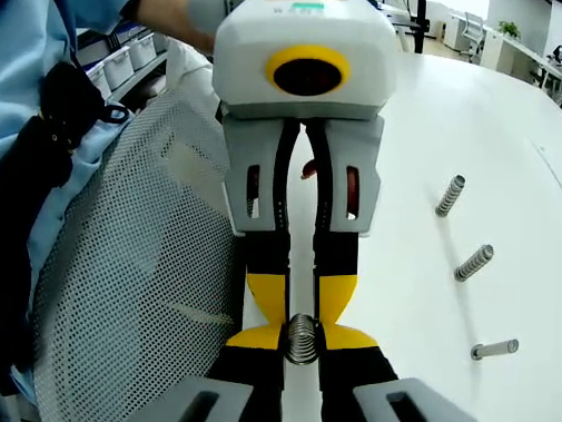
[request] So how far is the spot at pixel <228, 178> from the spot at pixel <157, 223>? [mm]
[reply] 124mm
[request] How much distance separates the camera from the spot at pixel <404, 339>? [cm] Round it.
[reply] 16cm
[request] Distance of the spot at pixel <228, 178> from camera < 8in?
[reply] yes
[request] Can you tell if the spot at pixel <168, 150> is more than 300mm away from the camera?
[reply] no
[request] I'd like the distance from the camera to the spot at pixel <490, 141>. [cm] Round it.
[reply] 28cm
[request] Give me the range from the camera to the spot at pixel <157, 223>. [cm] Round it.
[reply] 20cm
